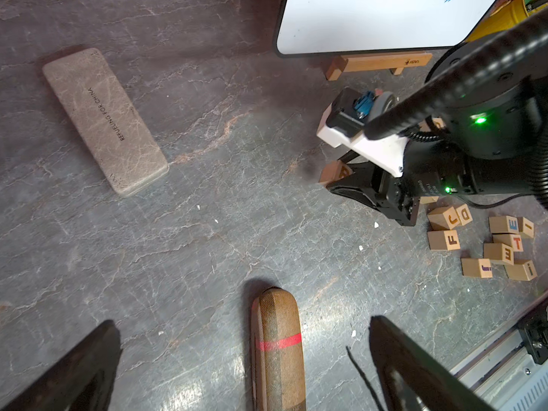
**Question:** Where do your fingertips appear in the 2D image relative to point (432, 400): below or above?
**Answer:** above

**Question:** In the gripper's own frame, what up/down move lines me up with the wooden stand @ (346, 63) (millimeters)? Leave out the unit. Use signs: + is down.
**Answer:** -70

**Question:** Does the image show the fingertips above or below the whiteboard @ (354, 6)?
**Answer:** below

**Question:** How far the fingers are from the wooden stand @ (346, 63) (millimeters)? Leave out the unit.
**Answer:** 401

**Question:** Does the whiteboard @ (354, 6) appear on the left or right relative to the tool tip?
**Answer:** right

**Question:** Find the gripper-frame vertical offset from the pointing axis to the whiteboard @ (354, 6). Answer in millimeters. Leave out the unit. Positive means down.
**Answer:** -136

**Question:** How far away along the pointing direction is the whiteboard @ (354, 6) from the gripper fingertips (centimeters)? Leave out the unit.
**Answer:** 34.3

